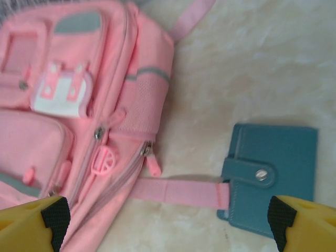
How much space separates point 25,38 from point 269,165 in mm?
428

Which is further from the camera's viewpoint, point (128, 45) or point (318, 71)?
point (128, 45)

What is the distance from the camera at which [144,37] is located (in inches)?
10.58

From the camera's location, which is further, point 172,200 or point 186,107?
point 186,107

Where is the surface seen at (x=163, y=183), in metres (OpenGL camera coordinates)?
(-0.005, -0.065, -0.242)

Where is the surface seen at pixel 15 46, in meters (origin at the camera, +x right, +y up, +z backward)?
(-0.271, 0.145, -0.363)

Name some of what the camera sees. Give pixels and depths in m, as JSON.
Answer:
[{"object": "pink strap", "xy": [178, 189], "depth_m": 0.233}, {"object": "teal wallet", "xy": [273, 168], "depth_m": 0.193}, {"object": "bag", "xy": [68, 105], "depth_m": 0.274}]

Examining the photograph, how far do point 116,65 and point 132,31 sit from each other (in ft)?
0.18

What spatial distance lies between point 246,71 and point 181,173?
0.15m

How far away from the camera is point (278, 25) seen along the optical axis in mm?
258

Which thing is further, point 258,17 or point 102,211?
point 258,17

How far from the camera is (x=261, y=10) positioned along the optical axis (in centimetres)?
27.5

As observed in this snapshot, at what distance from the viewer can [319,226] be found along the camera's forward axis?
6.4cm

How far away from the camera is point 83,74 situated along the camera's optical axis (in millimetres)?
272

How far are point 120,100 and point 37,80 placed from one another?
0.16 m

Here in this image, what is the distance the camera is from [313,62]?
0.746 feet

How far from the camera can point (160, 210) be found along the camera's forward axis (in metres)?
0.24

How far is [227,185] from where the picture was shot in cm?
20.9
